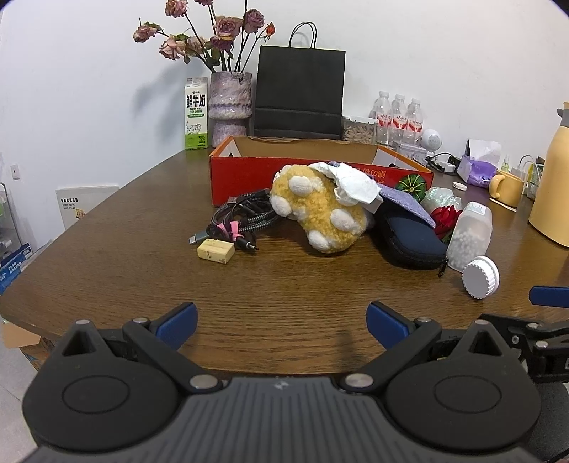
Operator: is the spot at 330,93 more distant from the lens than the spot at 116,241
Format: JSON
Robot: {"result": true}
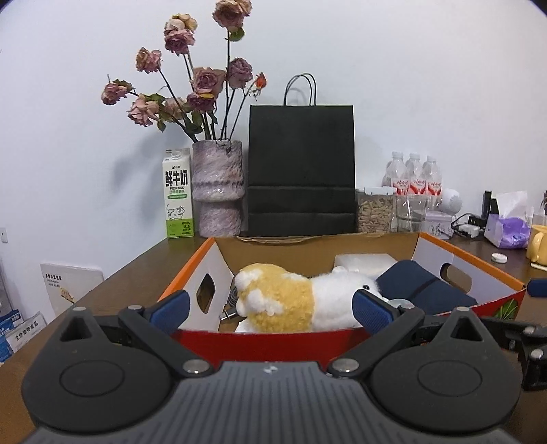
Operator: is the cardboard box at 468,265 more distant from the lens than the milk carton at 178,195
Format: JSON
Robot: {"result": false}
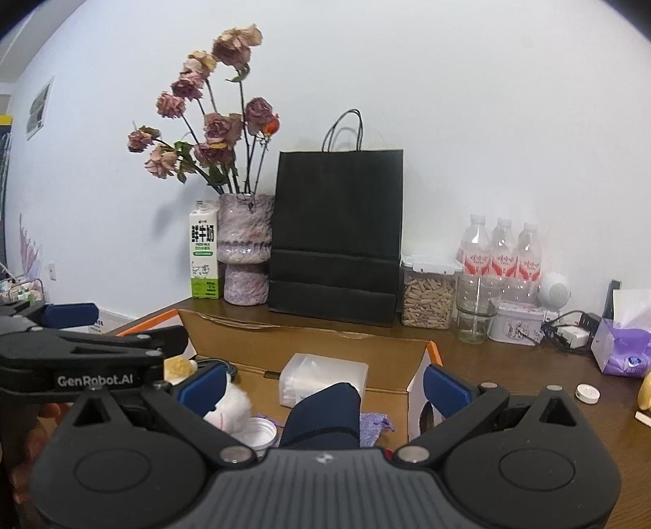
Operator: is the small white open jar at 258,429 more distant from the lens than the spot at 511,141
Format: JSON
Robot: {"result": false}
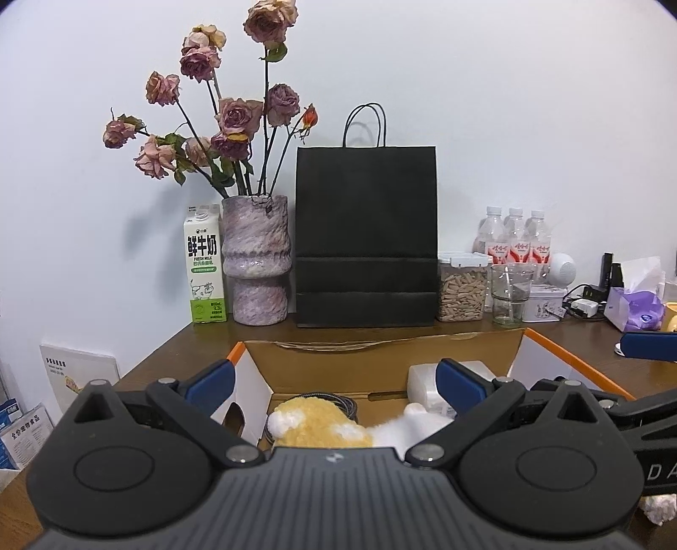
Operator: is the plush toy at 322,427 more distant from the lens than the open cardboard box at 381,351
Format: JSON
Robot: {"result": false}
